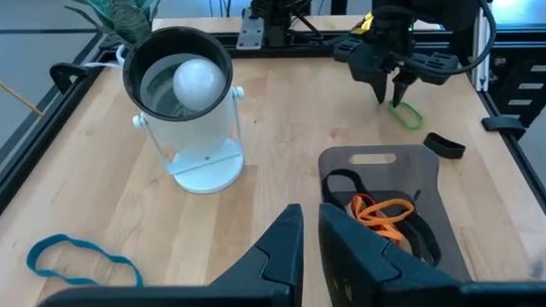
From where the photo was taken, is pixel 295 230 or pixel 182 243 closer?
pixel 295 230

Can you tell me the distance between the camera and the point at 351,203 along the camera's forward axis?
1.271ft

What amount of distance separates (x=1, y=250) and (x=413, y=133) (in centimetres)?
59.0

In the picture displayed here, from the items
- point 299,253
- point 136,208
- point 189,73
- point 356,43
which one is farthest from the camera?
point 356,43

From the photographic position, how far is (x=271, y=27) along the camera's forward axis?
0.634 m

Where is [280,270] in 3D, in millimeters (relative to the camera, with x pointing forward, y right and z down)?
(63, 1, 23)

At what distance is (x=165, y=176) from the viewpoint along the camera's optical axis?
0.470 meters

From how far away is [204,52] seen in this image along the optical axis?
351mm

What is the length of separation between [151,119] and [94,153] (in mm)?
247

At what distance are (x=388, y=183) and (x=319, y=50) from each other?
34.6cm

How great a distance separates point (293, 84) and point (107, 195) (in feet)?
1.181

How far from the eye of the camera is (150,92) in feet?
1.143

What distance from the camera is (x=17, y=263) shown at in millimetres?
389

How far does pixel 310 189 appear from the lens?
0.442 metres

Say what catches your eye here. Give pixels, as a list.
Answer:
- blue band (83, 259)

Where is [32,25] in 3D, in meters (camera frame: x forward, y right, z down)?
(2.835, -2.106, -1.121)

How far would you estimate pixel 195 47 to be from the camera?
35.2 centimetres

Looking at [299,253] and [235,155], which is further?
[235,155]
